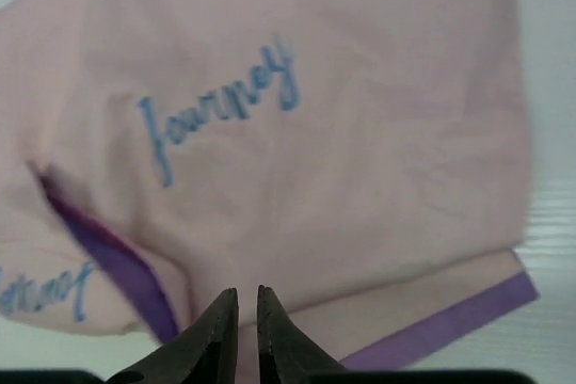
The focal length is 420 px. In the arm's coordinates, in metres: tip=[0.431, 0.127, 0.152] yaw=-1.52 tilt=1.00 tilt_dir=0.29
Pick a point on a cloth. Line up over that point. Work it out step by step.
Cloth: at (367, 165)
Spot straight below the gripper: (323, 288)
Error right in the image ≈ 0.030 m
Error up in the image ≈ 0.073 m
Image right, in the arm's axes = (cos(yaw), sin(yaw)) = (cos(-1.52), sin(-1.52)) = (0.051, -0.999)
Image up, in the arm's axes = (-sin(yaw), cos(yaw)) = (0.999, 0.051)
Move = error right × image right + error up × image up = 0.030 × (0.051, -0.999) + 0.073 × (0.999, 0.051) = (0.074, -0.026) m
Goal = tip + move = (0.431, 0.127) + (0.074, -0.026) = (0.505, 0.101) m
Distance to move = √(0.074² + (-0.026)²) = 0.078 m
Already lined up (within 0.02 m)? 0.078 ≥ 0.02, so no
